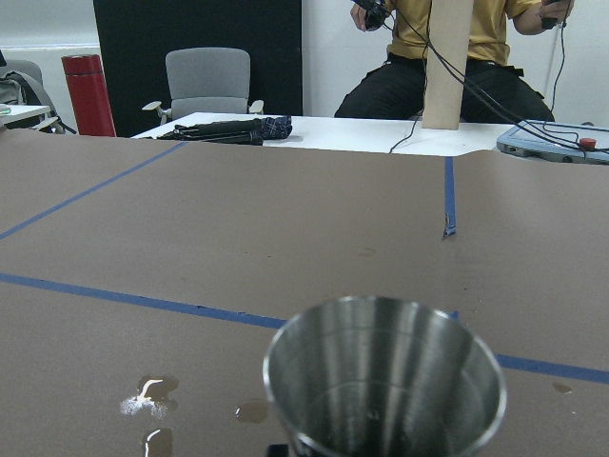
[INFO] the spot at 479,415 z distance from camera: 97 millimeters
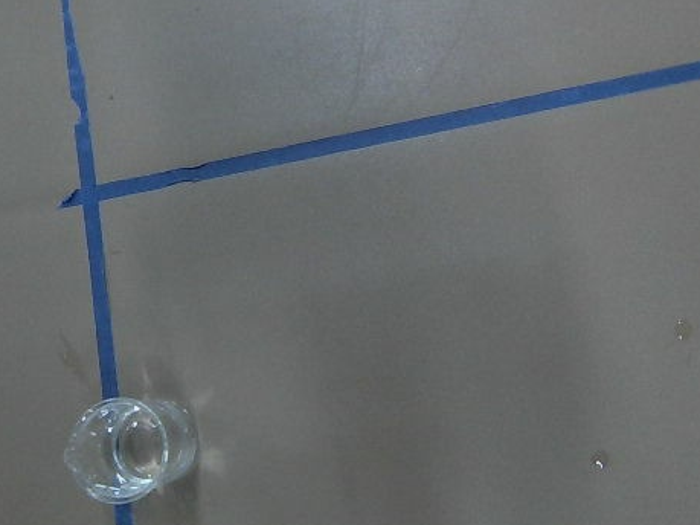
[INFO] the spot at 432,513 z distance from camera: 370 millimeters
